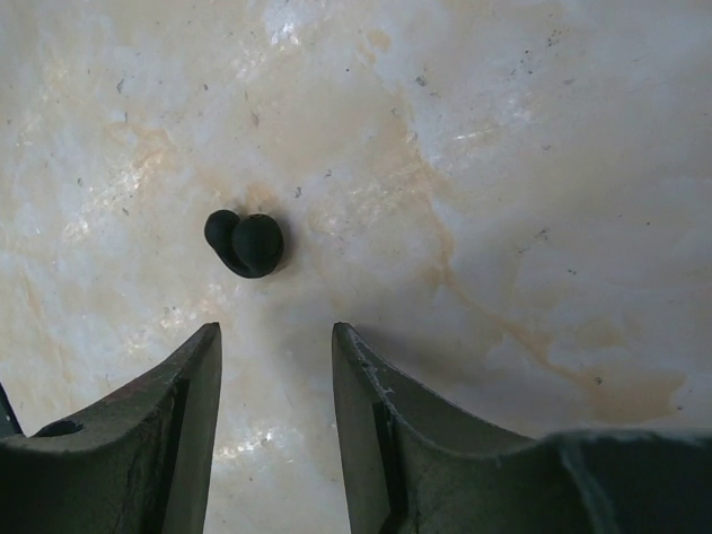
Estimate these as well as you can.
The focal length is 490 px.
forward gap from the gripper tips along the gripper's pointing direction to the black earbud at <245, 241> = 0.9 inches
